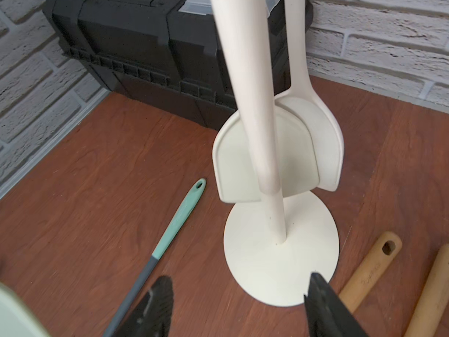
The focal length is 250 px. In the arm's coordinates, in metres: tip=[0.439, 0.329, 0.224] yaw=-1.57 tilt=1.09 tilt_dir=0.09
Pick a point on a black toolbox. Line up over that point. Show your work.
Black toolbox: at (126, 12)
Where the gripper would land: (272, 320)
Error right in the picture: about -0.165 m
Error up in the picture: about 0.314 m
Picture right, in the arm's axes = (cos(yaw), sin(yaw)) = (cos(-1.57), sin(-1.57)) = (0.001, -1.000)
Picture up, in the arm's axes = (-sin(yaw), cos(yaw)) = (1.000, 0.001)
Move = error right * picture right + error up * picture up = -0.165 * (0.001, -1.000) + 0.314 * (1.000, 0.001) = (0.314, 0.165) m
Goal = tip + move = (0.439, 0.329) + (0.314, 0.165) = (0.753, 0.494) m
Distance to move = sqrt(0.314^2 + 0.165^2) = 0.355 m
Lined up before the move (within 0.02 m)? 0.355 >= 0.02, so no
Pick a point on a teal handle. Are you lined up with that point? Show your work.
Teal handle: at (192, 196)
Where the gripper would land: (272, 320)
Error right in the picture: about -0.104 m
Error up in the picture: about 0.137 m
Picture right, in the arm's axes = (cos(yaw), sin(yaw)) = (cos(-1.57), sin(-1.57)) = (0.001, -1.000)
Picture up, in the arm's axes = (-sin(yaw), cos(yaw)) = (1.000, 0.001)
Move = error right * picture right + error up * picture up = -0.104 * (0.001, -1.000) + 0.137 * (1.000, 0.001) = (0.137, 0.104) m
Goal = tip + move = (0.439, 0.329) + (0.137, 0.104) = (0.576, 0.433) m
Distance to move = sqrt(0.137^2 + 0.104^2) = 0.172 m
Lined up (within 0.02 m)? 0.172 >= 0.02, so no
